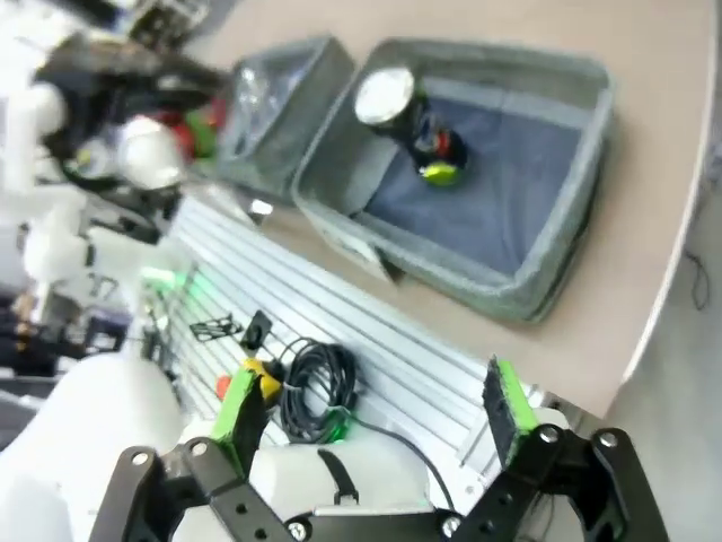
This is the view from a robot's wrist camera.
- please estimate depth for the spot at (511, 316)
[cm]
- 33.0 cm.
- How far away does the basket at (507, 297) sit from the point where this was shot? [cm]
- 27.7 cm.
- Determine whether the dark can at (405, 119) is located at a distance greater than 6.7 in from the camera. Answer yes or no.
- Yes.
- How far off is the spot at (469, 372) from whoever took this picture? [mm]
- 499 mm.
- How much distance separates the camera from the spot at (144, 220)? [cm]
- 227.0 cm.
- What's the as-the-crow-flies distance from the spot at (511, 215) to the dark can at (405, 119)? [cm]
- 13.4 cm.
